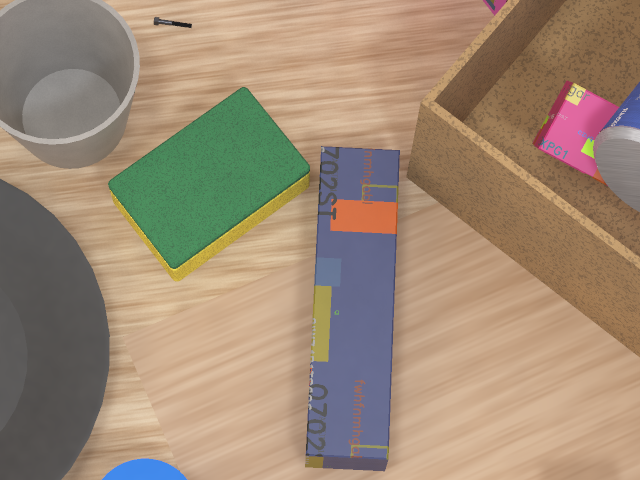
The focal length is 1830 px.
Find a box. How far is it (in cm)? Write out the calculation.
Pixel: (353, 310)
Endpoints: (346, 468), (362, 148)
Span in the image = √((362 − 346)² + (468 − 148)²) = 320 px
True span ≈ 17.6 cm
Depth = focal length × true span / span in the image = 1830 × 17.6 / 320 = 100.7 cm
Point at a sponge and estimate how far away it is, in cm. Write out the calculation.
Pixel: (210, 183)
Endpoints: (139, 234), (281, 131)
Span in the image = √((281 − 139)² + (234 − 131)²) = 175 px
True span ≈ 9.8 cm
Depth = focal length × true span / span in the image = 1830 × 9.8 / 175 = 102.5 cm
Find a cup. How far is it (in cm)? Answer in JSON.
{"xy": [66, 78], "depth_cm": 106.1}
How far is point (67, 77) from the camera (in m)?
1.06
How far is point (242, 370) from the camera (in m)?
1.02
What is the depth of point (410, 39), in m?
1.08
